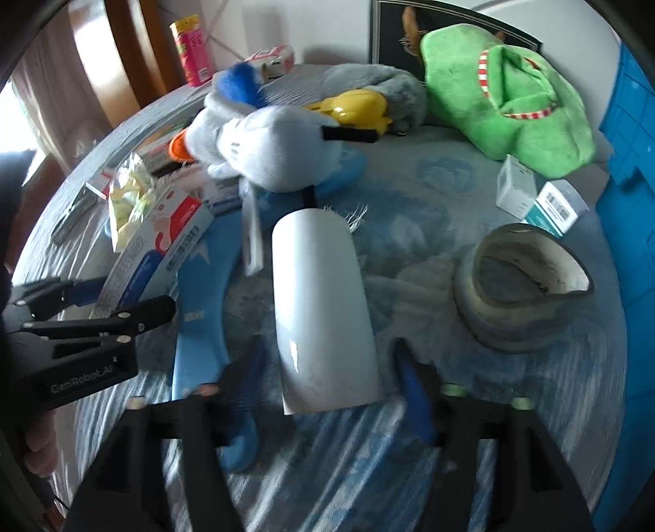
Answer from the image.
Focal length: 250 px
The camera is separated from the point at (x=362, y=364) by 9.1 centimeters.
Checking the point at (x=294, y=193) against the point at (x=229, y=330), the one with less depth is the point at (x=229, y=330).
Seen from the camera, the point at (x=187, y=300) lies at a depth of 14.0 centimeters.
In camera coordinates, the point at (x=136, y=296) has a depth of 12.9 centimeters.
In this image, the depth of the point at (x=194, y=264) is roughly 15.2 centimeters.
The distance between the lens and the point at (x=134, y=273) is 12.8 centimeters.
